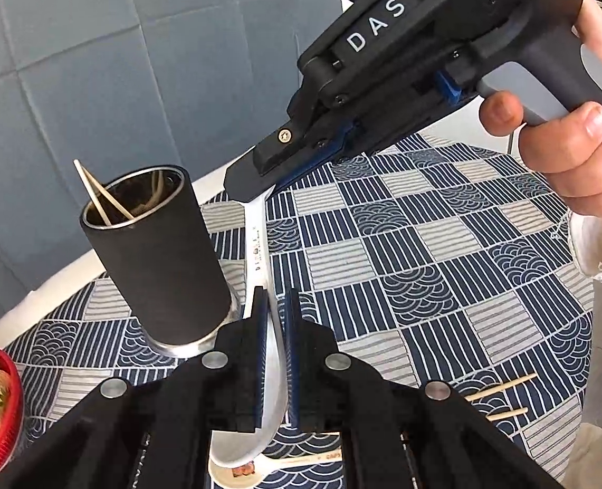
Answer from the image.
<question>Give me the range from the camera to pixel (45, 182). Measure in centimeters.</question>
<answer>Close to 35.6 centimeters.</answer>
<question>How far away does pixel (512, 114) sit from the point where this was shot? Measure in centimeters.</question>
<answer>9.0 centimeters or so.</answer>
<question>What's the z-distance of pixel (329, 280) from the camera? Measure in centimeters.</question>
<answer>37.0 centimeters, roughly.</answer>
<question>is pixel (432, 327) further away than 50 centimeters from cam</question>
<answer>No.</answer>
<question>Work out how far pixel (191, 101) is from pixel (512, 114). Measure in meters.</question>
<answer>It's about 0.533 meters.</answer>
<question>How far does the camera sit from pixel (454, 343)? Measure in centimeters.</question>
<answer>Estimated at 28.3 centimeters.</answer>
